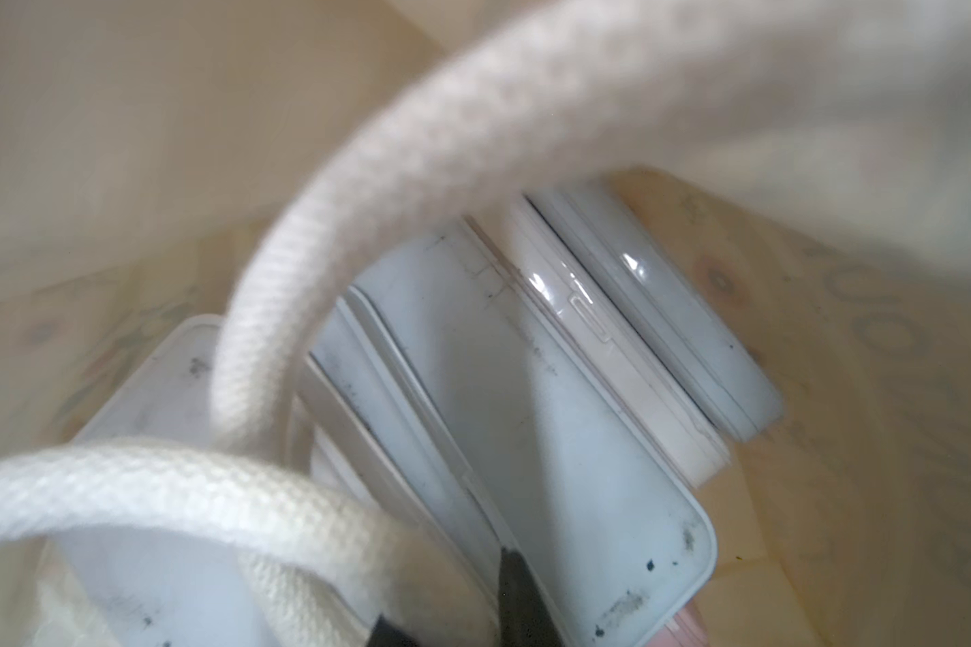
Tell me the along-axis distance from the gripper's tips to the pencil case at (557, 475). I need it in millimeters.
About 73 millimeters, forward only.
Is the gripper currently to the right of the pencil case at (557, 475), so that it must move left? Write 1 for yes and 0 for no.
0
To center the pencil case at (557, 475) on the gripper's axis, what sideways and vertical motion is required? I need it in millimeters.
Go 36 millimeters right and 46 millimeters down.
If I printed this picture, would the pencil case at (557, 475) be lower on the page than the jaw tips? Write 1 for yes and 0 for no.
0.
